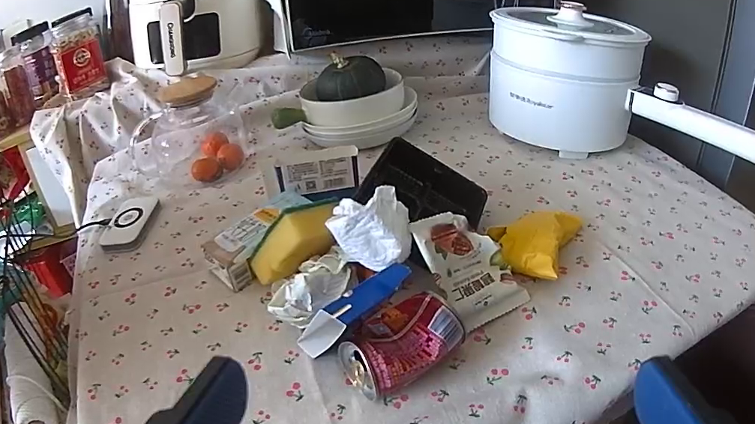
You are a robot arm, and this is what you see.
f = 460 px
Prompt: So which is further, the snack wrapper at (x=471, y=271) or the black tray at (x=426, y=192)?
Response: The black tray.

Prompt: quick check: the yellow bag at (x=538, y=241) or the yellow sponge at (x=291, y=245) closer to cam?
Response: The yellow sponge.

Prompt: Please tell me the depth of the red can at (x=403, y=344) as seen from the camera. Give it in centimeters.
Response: 32.7 centimeters.

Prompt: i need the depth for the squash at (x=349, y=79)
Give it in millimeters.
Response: 599 millimeters.

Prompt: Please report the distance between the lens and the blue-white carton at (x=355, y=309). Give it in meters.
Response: 0.289 meters.

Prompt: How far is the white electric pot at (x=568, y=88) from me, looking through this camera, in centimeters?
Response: 55.6 centimeters.

